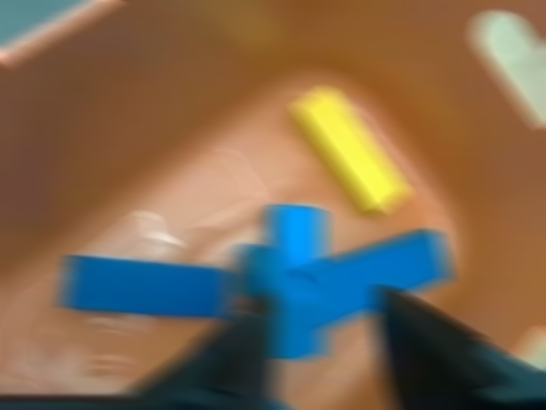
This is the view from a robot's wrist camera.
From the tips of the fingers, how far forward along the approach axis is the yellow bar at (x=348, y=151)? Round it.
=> 5 inches
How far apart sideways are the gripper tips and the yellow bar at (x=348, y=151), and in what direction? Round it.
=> 1 inch right
